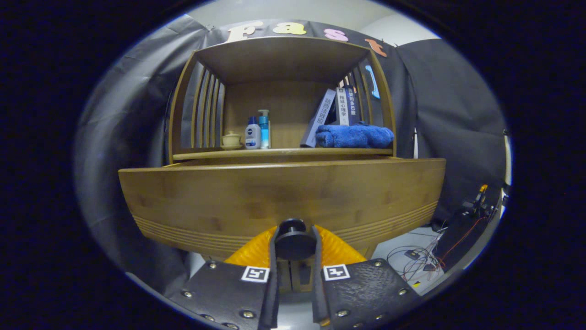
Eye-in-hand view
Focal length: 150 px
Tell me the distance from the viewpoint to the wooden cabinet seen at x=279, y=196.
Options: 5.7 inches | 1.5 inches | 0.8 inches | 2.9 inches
5.7 inches
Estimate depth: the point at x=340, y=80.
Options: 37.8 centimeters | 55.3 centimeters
55.3 centimeters
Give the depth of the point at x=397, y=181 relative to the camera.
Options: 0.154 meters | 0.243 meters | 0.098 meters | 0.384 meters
0.154 meters
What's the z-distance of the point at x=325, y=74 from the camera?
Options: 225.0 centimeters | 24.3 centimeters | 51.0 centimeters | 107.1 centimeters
51.0 centimeters
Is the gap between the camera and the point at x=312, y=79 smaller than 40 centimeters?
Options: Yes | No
No
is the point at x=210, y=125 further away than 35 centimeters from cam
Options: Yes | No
Yes
